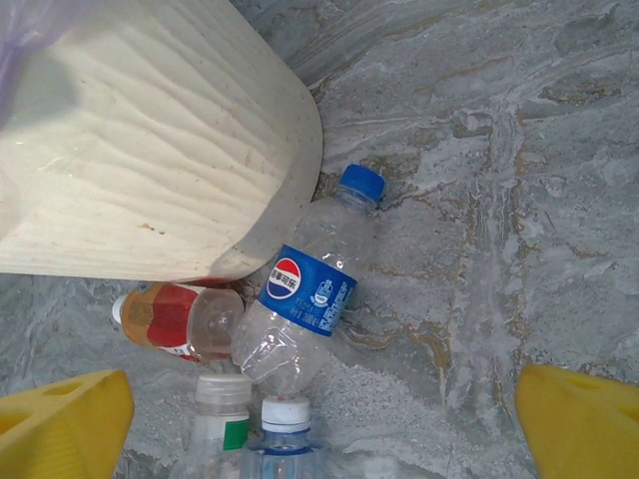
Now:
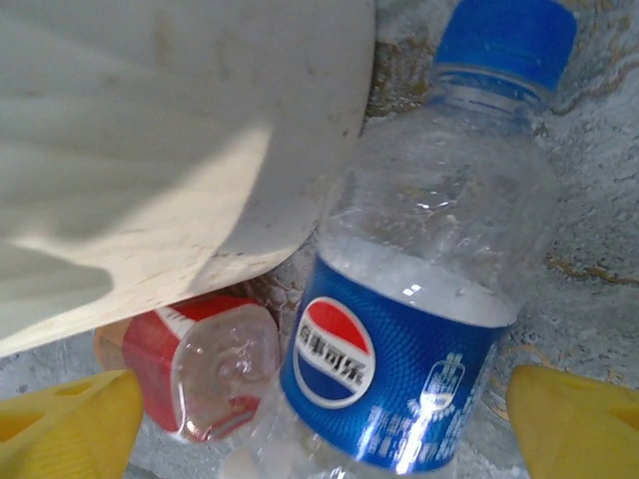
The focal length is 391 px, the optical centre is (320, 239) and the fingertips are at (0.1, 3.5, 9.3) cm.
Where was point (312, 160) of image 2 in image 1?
[284, 214]
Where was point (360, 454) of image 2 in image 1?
[289, 317]
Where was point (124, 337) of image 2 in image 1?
[156, 295]
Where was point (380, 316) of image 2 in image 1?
[304, 263]
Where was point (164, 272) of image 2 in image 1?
[212, 247]
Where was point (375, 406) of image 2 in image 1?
[298, 297]
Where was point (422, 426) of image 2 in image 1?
[314, 309]
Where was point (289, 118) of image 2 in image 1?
[279, 193]
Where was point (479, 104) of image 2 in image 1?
[352, 201]
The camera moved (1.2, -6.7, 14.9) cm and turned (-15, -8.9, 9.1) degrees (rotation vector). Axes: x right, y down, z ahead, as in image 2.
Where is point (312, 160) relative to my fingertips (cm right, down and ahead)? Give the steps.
Match in image 1: (284, 214)
Lens distortion: small
Corrected for the turn = (284, 214) rotated by (15, 8.9, -9.1) degrees = (333, 109)
Disparity in y = 109 - 160 = -51 px
Pixels from centre = 109 - 239 = -130 px
Depth = (focal length * move down - pixels from centre * move ahead) / disparity = (391 * (-6.7) - (-130) * 14.9) / (-51) = (-2619.7 - (-1937)) / (-51) = -682.7 / (-51) = 13.4 cm
Right of the camera = (x - centre x) * depth / focal length = (312 - 320) * 13.4 / 391 = -0.3 cm
Down from the camera = (y - centre y) * depth / focal length = (160 - 239) * 13.4 / 391 = -2.7 cm
Offset = (right, down, depth) - fingertips = (-0.3, -2.7, 13.4) - (0.1, 3.5, 9.3) = (-0.4, -6.2, 4.1) cm
Between the fingers? no
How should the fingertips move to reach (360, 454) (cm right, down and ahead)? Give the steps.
Match in image 1: (289, 317)
Lens distortion: small
Corrected for the turn = (289, 317) rotated by (15, 8.9, -9.1) degrees = (354, 213)
Disparity in y = 213 - 454 = -241 px
Pixels from centre = 213 - 239 = -26 px
Depth = (focal length * move down - pixels from centre * move ahead) / disparity = (391 * (-6.7) - (-26) * 14.9) / (-241) = (-2619.7 - (-387.4)) / (-241) = -2232.3 / (-241) = 9.3 cm
Right of the camera = (x - centre x) * depth / focal length = (360 - 320) * 9.3 / 391 = 1.0 cm
Down from the camera = (y - centre y) * depth / focal length = (454 - 239) * 9.3 / 391 = 5.1 cm
Offset = (right, down, depth) - fingertips = (1.0, 5.1, 9.3) - (0.1, 3.5, 9.3) = (0.9, 1.6, 0.0) cm
Between the fingers? maybe
